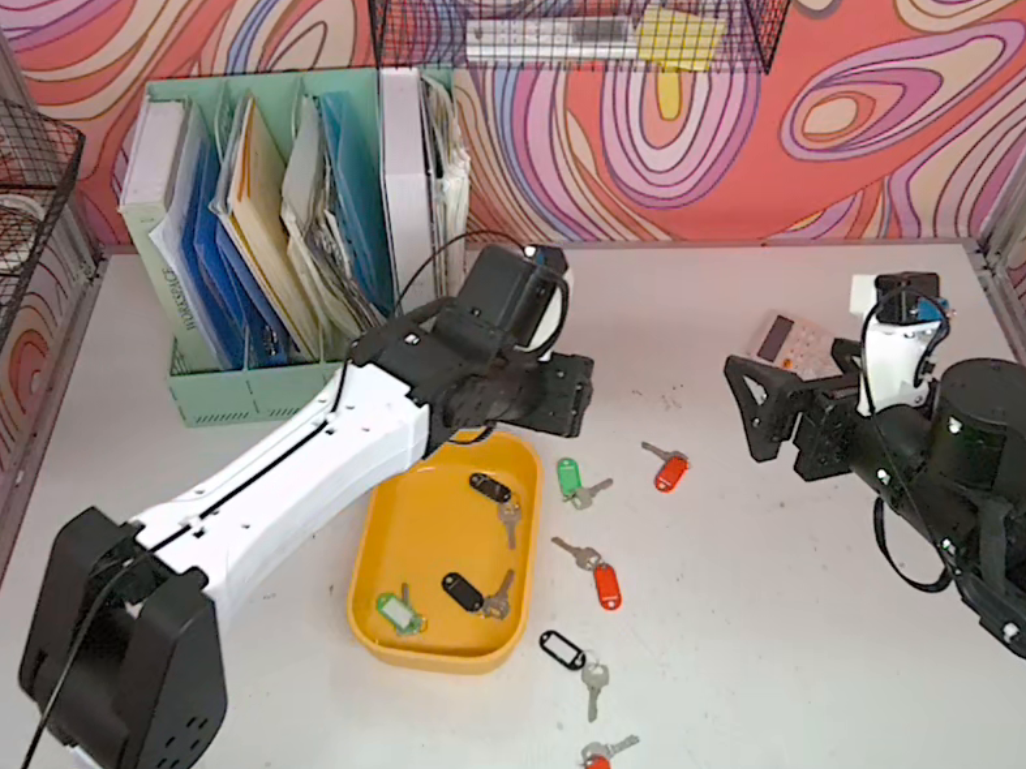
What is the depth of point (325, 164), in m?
1.00
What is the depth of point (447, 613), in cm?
91.8
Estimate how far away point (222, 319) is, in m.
1.00
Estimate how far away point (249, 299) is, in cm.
98.6
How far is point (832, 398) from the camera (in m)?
0.61
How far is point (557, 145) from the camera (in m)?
1.16
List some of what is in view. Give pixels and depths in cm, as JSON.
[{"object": "key with black white tag", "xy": [552, 641], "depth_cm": 90.2}, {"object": "yellow sticky note pad", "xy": [668, 35], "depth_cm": 93.1}]
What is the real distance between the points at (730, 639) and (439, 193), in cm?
50.8
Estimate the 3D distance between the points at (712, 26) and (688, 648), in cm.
59.3
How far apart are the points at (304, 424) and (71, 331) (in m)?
0.79
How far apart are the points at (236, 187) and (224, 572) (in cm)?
53.7
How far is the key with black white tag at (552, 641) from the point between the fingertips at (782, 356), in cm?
36.7
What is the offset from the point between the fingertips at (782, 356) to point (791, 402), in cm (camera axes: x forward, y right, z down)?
-9.4, -2.2, 2.8
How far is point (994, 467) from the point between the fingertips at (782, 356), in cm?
21.6
